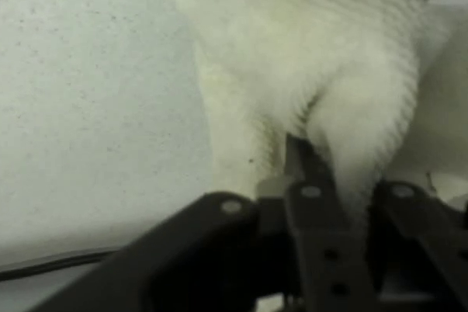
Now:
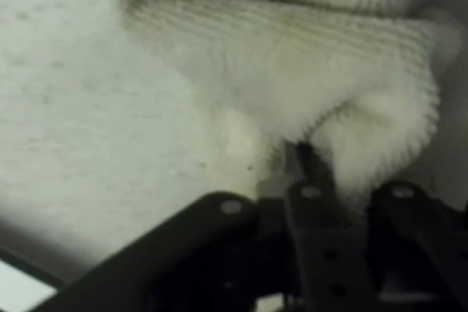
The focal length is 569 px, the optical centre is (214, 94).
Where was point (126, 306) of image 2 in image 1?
on the gripper
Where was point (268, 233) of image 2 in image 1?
on the gripper
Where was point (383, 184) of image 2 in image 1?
on the gripper
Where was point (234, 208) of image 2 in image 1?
on the gripper
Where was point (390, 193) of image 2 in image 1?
on the gripper
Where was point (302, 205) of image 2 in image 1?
on the gripper
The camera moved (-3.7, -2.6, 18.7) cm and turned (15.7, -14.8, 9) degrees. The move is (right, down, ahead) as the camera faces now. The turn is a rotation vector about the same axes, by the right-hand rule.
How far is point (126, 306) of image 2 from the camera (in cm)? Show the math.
Match in image 1: it moves with the camera, so can't triangulate
Depth ~ 9.2 cm
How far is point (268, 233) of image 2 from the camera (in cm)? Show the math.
Match in image 1: it moves with the camera, so can't triangulate
Depth ~ 12.1 cm
